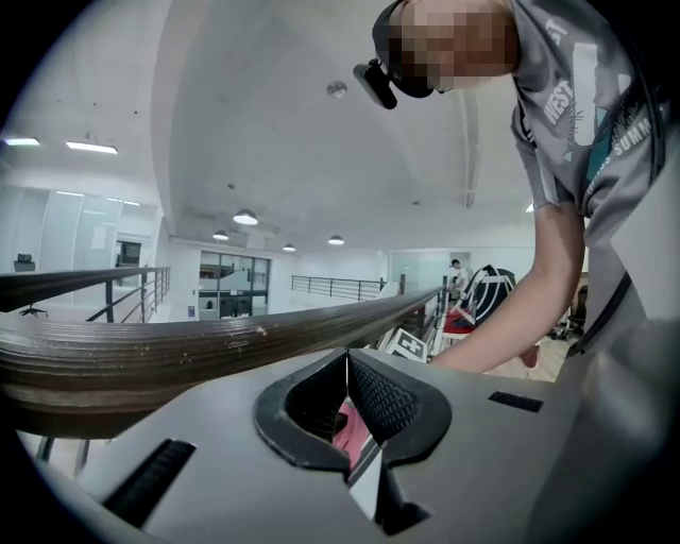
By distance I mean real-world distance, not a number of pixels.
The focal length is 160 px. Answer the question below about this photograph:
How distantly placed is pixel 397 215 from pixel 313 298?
540.2 cm

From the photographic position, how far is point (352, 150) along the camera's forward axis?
2963 millimetres

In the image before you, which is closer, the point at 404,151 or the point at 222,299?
the point at 404,151

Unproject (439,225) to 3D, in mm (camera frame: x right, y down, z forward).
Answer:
(3193, -1546, 4917)

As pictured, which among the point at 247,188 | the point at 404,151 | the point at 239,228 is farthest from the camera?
the point at 239,228

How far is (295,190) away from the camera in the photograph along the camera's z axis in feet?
14.784

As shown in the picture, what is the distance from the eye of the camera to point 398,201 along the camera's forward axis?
488.8 cm

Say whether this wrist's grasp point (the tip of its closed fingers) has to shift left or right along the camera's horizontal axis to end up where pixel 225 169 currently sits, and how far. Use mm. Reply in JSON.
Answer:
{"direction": "left", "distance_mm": 3082}

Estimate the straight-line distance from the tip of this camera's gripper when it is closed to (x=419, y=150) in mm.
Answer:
3920

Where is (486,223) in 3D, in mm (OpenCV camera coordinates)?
(4438, -1502, 4013)

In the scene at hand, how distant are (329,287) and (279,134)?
6151 millimetres

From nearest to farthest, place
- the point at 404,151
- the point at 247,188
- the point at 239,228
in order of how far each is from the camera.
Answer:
1. the point at 404,151
2. the point at 247,188
3. the point at 239,228

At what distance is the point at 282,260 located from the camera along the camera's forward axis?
8677 mm

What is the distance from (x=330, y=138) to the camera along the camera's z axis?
2.653 metres

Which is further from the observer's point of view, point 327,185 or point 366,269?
point 366,269

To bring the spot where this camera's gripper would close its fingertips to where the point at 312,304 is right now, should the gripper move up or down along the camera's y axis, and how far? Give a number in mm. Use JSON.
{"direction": "down", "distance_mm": 1623}

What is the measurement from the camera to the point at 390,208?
5.494m

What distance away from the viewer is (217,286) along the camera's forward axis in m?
6.423

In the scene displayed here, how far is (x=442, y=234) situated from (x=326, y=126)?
466.1cm

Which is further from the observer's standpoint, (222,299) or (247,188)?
(222,299)

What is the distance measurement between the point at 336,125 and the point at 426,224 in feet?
13.877

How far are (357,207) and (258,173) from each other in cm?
338.0

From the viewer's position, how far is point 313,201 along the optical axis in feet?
16.832

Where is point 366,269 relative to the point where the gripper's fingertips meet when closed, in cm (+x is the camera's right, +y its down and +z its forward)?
(86.6, -13.0, 661.0)

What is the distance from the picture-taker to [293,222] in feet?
22.719

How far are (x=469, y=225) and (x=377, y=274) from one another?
3.766m

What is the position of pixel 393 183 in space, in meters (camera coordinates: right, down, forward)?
(1.327, -2.420, 4.007)
